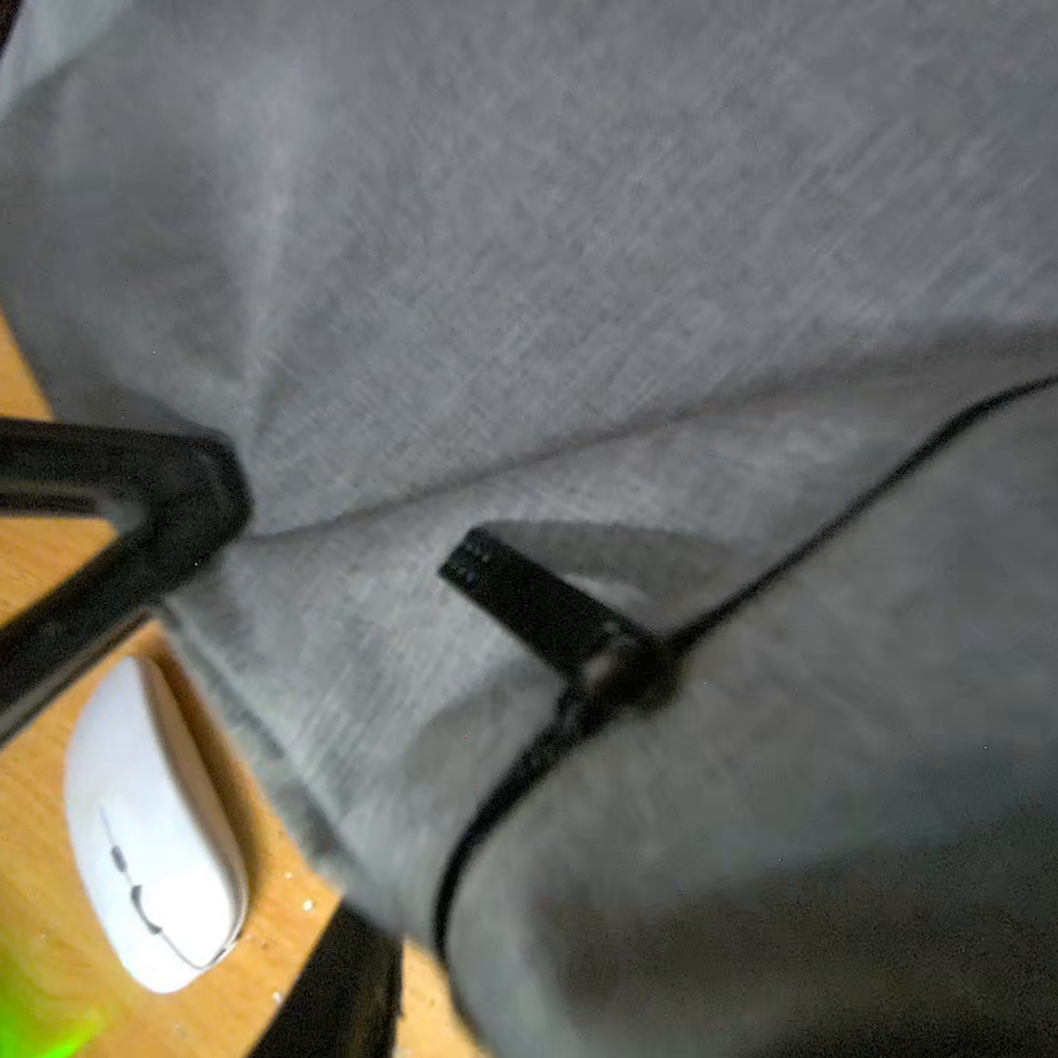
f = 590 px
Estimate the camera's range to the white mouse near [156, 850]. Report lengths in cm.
19.7 cm
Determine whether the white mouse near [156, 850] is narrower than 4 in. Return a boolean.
True
